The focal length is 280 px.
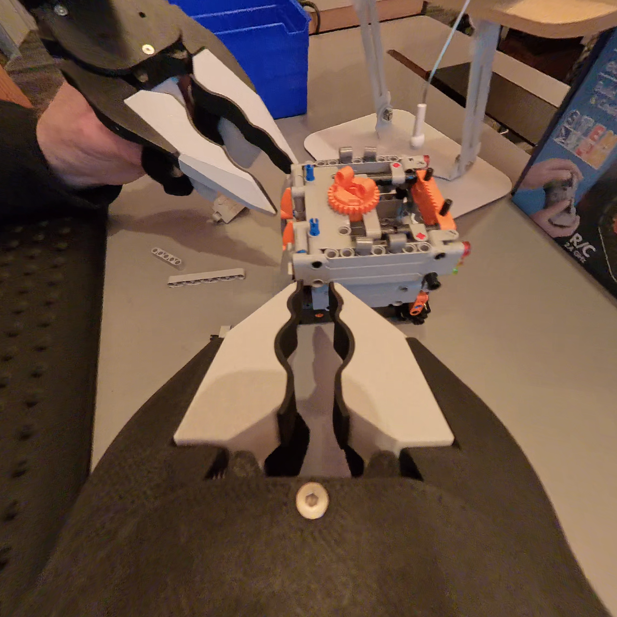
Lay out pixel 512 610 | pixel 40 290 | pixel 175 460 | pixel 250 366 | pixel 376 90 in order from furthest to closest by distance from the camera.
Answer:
pixel 376 90 → pixel 40 290 → pixel 250 366 → pixel 175 460 → pixel 512 610

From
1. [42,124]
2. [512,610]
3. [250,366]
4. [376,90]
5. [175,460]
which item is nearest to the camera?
[512,610]

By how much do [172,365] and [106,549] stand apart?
192 millimetres

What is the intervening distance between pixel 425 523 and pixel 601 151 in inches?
11.74

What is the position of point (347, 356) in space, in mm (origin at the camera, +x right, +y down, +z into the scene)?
(14, 17, 97)

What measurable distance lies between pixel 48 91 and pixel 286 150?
11.870 ft

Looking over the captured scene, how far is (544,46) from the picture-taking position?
5.355 feet

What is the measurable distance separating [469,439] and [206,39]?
0.265m

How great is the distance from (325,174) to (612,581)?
0.273 m

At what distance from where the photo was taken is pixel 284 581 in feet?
0.132

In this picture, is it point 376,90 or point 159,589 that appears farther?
point 376,90

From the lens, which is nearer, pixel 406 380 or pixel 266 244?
pixel 406 380

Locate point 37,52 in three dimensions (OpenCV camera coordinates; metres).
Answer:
(-2.868, -2.721, 3.031)

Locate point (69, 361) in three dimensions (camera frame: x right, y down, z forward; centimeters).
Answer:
(-17.8, 3.9, 21.0)

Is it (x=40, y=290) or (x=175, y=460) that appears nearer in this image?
(x=175, y=460)

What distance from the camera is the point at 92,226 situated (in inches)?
11.57

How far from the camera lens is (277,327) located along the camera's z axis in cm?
9.9

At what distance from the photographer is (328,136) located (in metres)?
0.376

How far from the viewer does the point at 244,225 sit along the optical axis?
0.986 feet

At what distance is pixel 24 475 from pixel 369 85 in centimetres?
61.4

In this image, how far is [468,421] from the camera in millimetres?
66

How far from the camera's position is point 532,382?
0.192 meters

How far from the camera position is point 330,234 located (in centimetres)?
14.8
